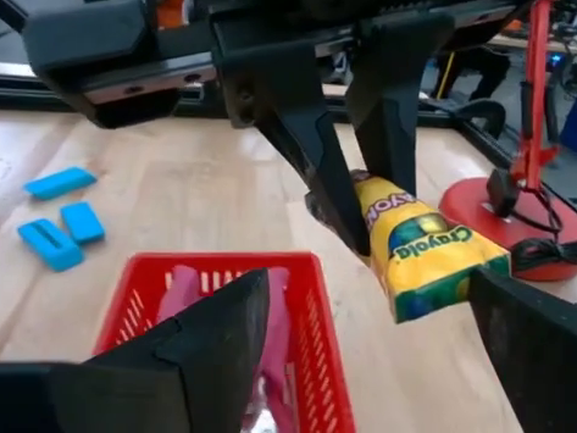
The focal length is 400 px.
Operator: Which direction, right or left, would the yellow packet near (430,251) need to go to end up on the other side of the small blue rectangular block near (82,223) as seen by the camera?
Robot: Left
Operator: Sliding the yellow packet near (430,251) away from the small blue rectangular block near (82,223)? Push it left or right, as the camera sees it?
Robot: Right
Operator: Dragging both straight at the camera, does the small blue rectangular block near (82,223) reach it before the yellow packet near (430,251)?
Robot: No
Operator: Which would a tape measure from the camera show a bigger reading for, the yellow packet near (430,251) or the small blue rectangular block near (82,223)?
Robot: The small blue rectangular block
